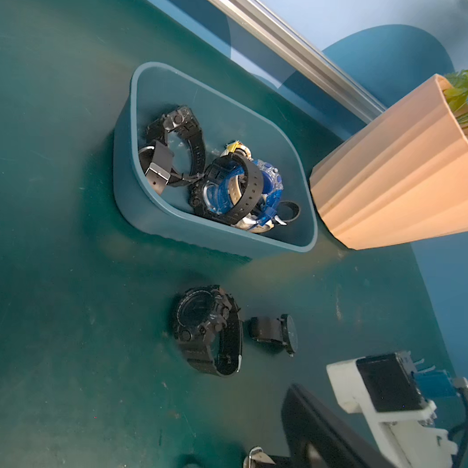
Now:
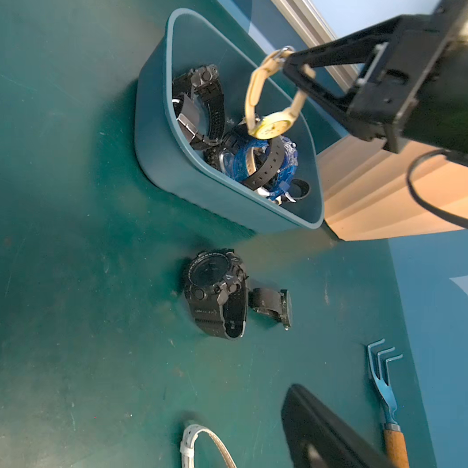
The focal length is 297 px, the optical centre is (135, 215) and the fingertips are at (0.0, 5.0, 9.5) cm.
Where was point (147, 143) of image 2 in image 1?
[123, 194]
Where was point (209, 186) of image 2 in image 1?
[186, 226]
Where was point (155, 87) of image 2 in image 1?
[125, 141]
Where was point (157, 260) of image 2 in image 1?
[145, 303]
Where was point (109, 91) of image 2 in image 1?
[88, 146]
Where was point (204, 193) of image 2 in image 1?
[185, 232]
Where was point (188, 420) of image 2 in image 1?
[188, 464]
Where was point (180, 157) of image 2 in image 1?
[151, 205]
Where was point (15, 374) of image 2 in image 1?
[5, 437]
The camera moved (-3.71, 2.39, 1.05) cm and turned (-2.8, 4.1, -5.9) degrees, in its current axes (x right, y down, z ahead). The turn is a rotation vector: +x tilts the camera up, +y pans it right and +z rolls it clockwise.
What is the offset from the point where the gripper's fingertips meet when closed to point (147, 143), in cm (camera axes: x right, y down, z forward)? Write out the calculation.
Match in image 1: (123, 194)
Lens distortion: small
Without the rotation = (123, 194) rotated by (2.8, -4.1, 5.9) degrees = (105, 177)
Disparity in x = 105 - 147 = -42 px
Pixels from centre = 105 - 135 = -30 px
Depth = (focal length * move right - pixels from centre * move ahead) / disparity = (297 * (-3.71) - (-30) * 1.05) / (-42) = (-1101.87 - (-31.5)) / (-42) = -1070.37 / (-42) = 25.5 cm
Right of the camera ≈ 1.1 cm
Down from the camera ≈ -5.7 cm
From the fingertips = (right, down, depth) - fingertips = (1.1, -5.7, 25.5) - (0.0, 5.0, 9.5) = (1.1, -10.7, 16.0) cm
Would closing now pinch that exact spot? no
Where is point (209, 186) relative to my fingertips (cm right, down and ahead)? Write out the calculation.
Match in image 1: (186, 226)
Lens distortion: small
Without the rotation = (186, 226) rotated by (2.8, -4.1, 5.9) degrees = (164, 216)
Disparity in x = 164 - 209 = -45 px
Pixels from centre = 164 - 135 = 29 px
Depth = (focal length * move right - pixels from centre * move ahead) / disparity = (297 * (-3.71) - 29 * 1.05) / (-45) = (-1101.87 - 30.45) / (-45) = -1132.32 / (-45) = 25.2 cm
Right of the camera ≈ 6.3 cm
Down from the camera ≈ -2.2 cm
From the fingertips = (right, down, depth) - fingertips = (6.3, -2.2, 25.2) - (0.0, 5.0, 9.5) = (6.3, -7.2, 15.7) cm
Would closing now pinch that exact spot? no
